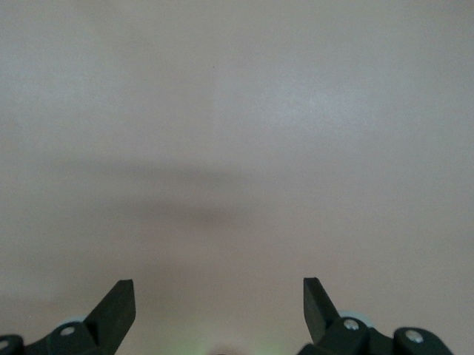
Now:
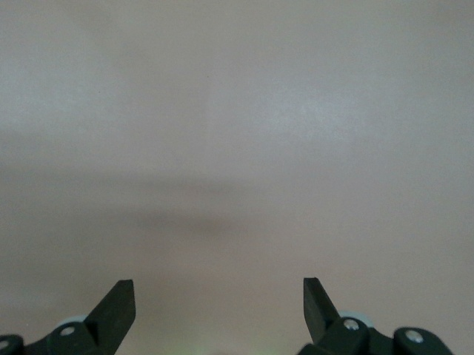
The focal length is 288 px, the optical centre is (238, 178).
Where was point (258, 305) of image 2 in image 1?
[262, 300]
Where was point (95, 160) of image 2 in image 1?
[96, 152]
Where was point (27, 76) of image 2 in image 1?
[26, 64]
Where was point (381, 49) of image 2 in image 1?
[394, 40]
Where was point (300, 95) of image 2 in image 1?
[309, 87]
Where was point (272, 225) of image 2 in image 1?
[277, 221]
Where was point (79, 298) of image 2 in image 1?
[80, 291]
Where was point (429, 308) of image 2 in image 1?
[435, 307]
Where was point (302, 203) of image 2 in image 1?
[308, 199]
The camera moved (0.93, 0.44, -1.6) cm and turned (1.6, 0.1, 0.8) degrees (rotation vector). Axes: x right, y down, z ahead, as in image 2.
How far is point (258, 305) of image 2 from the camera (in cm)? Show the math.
Same point in image 1: (262, 300)
Lens distortion: small
With the camera's turn undone = (262, 300) rotated by (-1.6, -0.1, -0.8) degrees = (264, 309)
Parallax in x = 264 - 258 = 6 px, too small to triangulate
Depth by eye ≈ 66.9 cm
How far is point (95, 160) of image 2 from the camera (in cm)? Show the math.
Same point in image 1: (96, 152)
Lens distortion: small
With the camera's turn undone = (96, 152) rotated by (-1.6, -0.1, -0.8) degrees = (95, 162)
Parallax in y = 162 - 160 = 2 px, too small to triangulate
Depth by eye ≈ 65.1 cm
